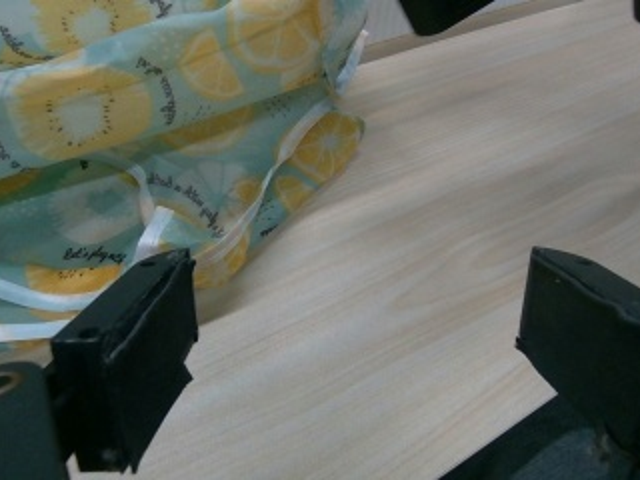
Prompt: Along the viewing direction, how far away is the surface at (585, 333)?
Response: 3.0 in

Prompt: Less than 2 in between the lens and the surface at (167, 343)? Write 1 for yes and 0 for no.
Response: 0

Prompt: Need the camera-distance difference: the surface at (577, 33) minus the surface at (247, 63).
Response: 6.7 in

Prompt: Need depth of the surface at (49, 275) from the camera.
Response: 7.6 in

Prompt: Distance of the surface at (397, 273) from the lens?
Response: 8.4 in

Prompt: depth from camera for the surface at (35, 89)
Response: 6.2 in

